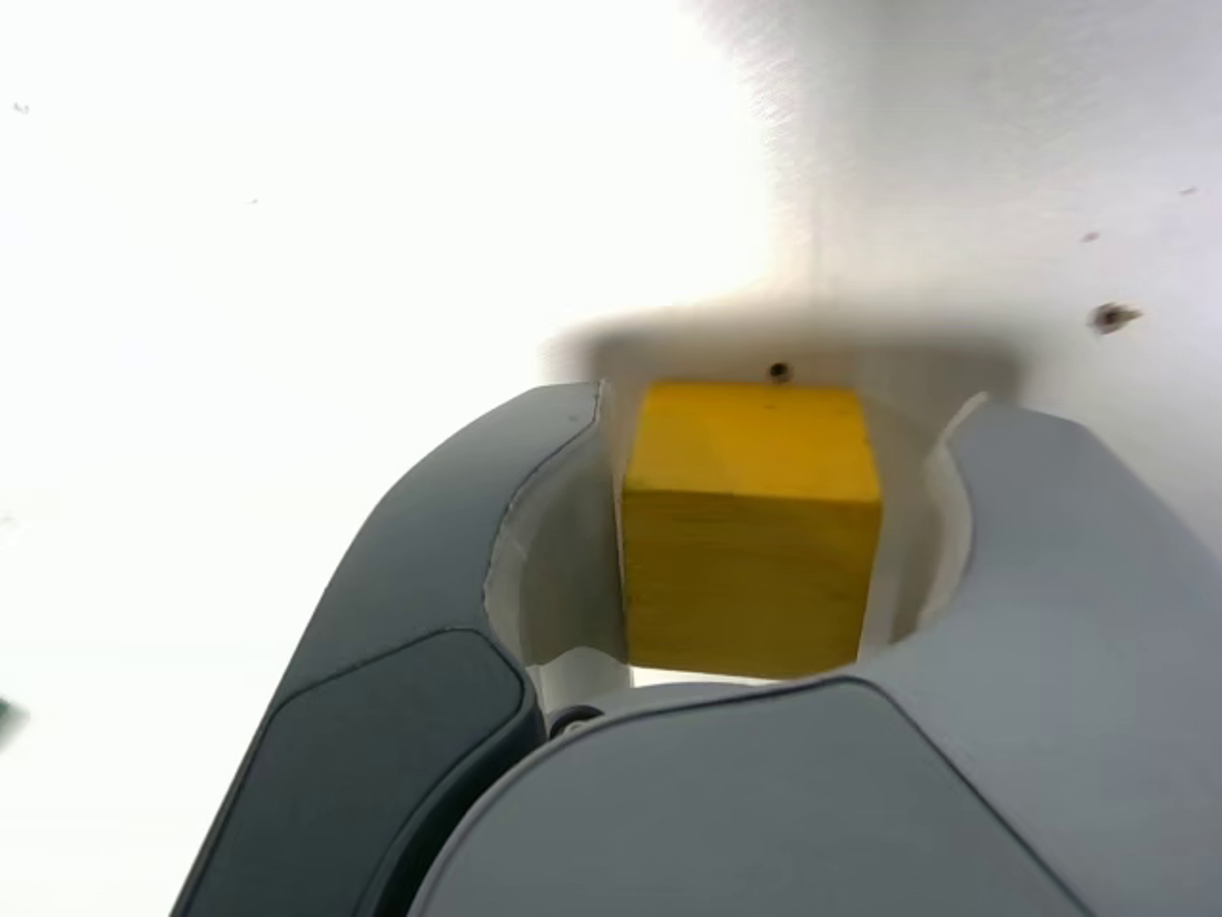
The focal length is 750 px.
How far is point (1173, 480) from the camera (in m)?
0.14
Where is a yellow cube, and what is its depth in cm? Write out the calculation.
Pixel: (753, 505)
Endpoints: (623, 523), (877, 537)
Span in pixels = √((877 − 623)² + (537 − 523)²) = 254 px
Actual span ≈ 3.9 cm
Depth = focal length × actual span ÷ span in pixels = 750 × 3.9 ÷ 254 = 11.5 cm
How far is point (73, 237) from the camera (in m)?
0.16
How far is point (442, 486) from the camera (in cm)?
9.4
